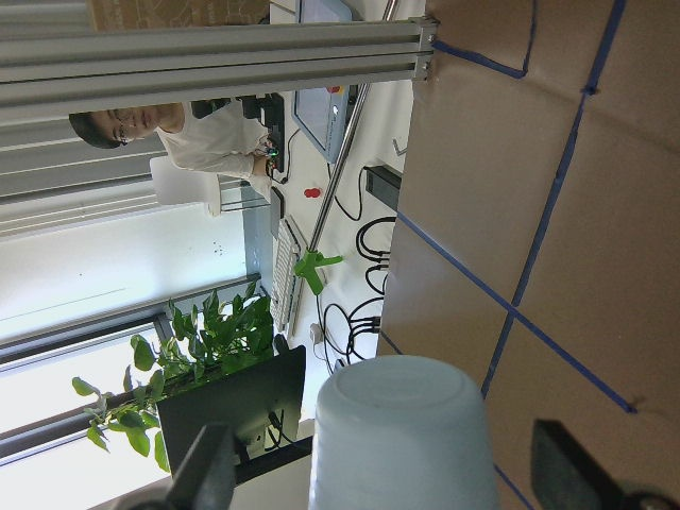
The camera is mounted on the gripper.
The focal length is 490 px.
Along the viewing direction, how far away is the spot at pixel (x=426, y=40)?
A. 31 cm
B. 56 cm
-> B. 56 cm
Estimate depth: the spot at pixel (x=383, y=422).
A. 15 cm
B. 9 cm
-> A. 15 cm
Distance of the spot at pixel (x=398, y=458) from the lens?
A. 7 cm
B. 14 cm
-> B. 14 cm
